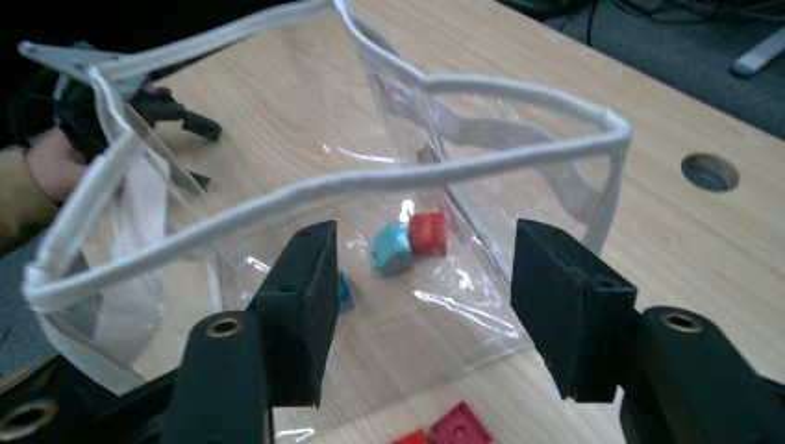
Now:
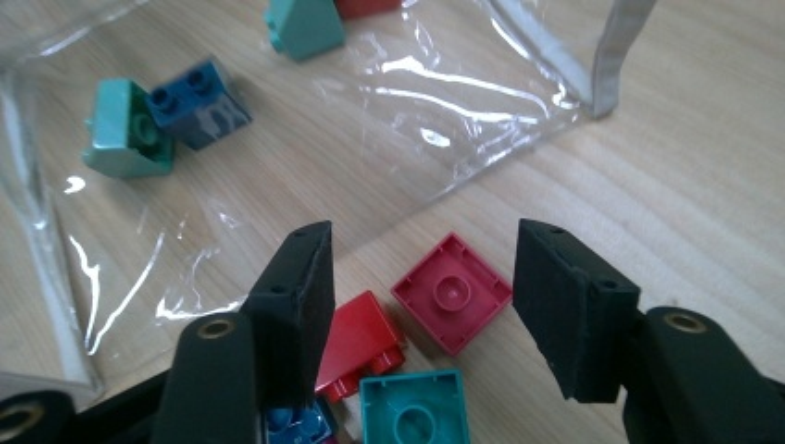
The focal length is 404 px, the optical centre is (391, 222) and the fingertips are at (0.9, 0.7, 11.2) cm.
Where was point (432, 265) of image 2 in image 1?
[451, 417]
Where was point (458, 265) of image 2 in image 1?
[465, 419]
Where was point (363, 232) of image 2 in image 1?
[413, 388]
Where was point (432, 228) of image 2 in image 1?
[453, 395]
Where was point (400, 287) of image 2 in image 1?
[434, 427]
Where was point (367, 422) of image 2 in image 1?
out of view
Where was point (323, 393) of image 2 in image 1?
out of view
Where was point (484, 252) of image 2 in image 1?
[479, 413]
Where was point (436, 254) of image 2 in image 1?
[454, 411]
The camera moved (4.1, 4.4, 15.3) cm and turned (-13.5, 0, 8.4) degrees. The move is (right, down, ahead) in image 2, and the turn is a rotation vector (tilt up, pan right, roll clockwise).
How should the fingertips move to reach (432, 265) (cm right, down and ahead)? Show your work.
In image 1: (451, 417)
Lens distortion: small, but the point shifts too little to triangulate reliably
Estimated depth ≈ 14.9 cm
Right of the camera = (x − centre x) × depth / focal length = (432 − 391) × 14.9 / 404 = 1.5 cm
Down from the camera = (y − centre y) × depth / focal length = (265 − 222) × 14.9 / 404 = 1.6 cm
From the fingertips = (right, down, depth) − fingertips = (1.5, 1.6, 14.9) − (0.9, 0.7, 11.2) = (0.6, 0.9, 3.7) cm
Between the fingers? no
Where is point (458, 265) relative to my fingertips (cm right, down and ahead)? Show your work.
In image 1: (465, 419)
Lens distortion: small, but the point shifts too little to triangulate reliably
Estimated depth ≈ 14.8 cm
Right of the camera = (x − centre x) × depth / focal length = (458 − 391) × 14.8 / 404 = 2.5 cm
Down from the camera = (y − centre y) × depth / focal length = (265 − 222) × 14.8 / 404 = 1.6 cm
From the fingertips = (right, down, depth) − fingertips = (2.5, 1.6, 14.8) − (0.9, 0.7, 11.2) = (1.6, 0.9, 3.6) cm
Between the fingers? no
